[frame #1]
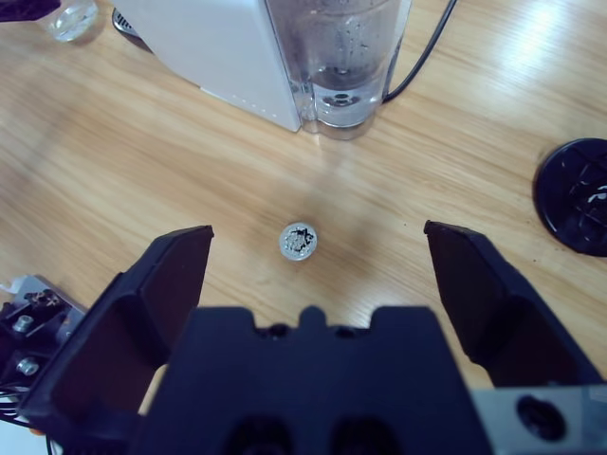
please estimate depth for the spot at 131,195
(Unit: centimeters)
30.6 cm.
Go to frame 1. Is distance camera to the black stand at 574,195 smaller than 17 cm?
No.
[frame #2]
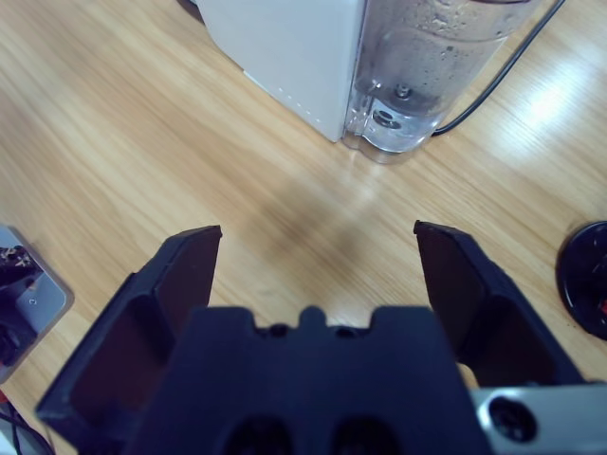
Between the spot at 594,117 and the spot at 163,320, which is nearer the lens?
The spot at 163,320.
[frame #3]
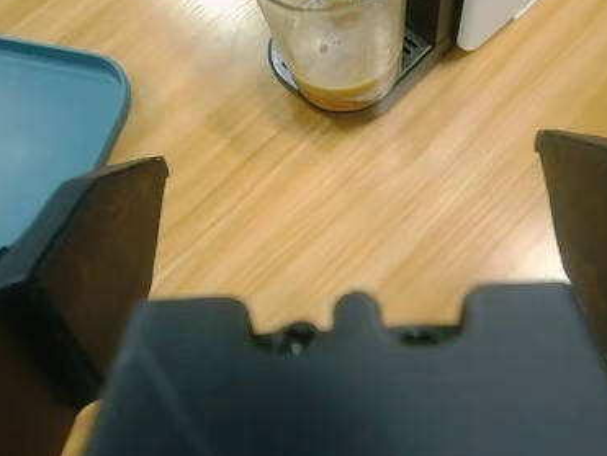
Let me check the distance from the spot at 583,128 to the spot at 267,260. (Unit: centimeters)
19.7 cm.
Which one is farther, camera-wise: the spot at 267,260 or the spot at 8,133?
The spot at 8,133.
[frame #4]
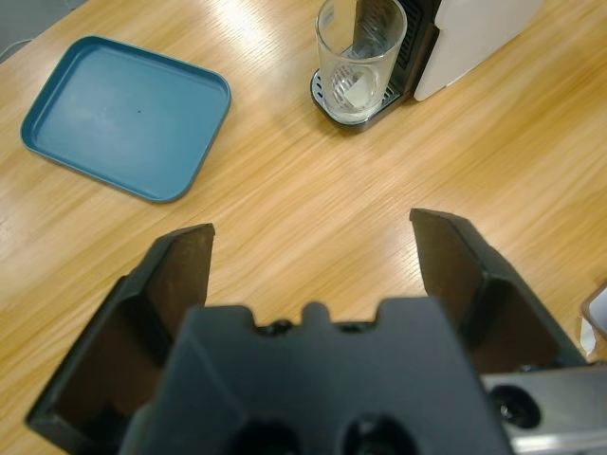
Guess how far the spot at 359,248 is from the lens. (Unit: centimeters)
30.1 cm.
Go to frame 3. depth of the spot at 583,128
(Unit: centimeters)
26.5 cm.
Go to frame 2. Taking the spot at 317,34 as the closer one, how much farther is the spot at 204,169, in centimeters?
10.1 cm.
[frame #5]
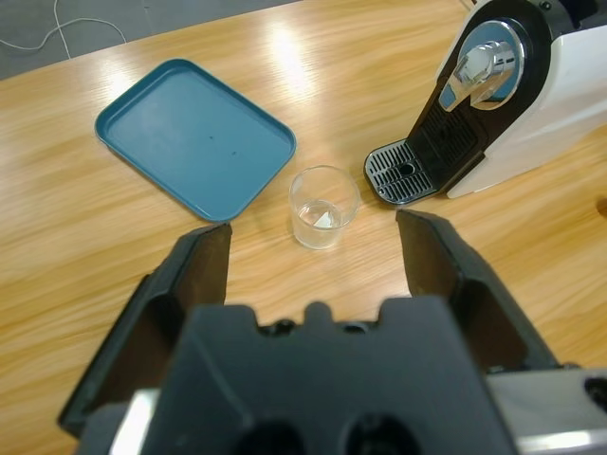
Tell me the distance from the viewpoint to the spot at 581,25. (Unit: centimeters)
18.1 cm.
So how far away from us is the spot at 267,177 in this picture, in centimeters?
37.2 cm.
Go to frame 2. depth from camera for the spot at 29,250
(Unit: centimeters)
26.1 cm.
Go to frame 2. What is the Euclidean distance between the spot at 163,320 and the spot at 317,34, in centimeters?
18.2 cm.
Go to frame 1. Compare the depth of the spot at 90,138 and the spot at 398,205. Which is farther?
The spot at 90,138.
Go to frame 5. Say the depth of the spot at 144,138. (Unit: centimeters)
37.8 cm.
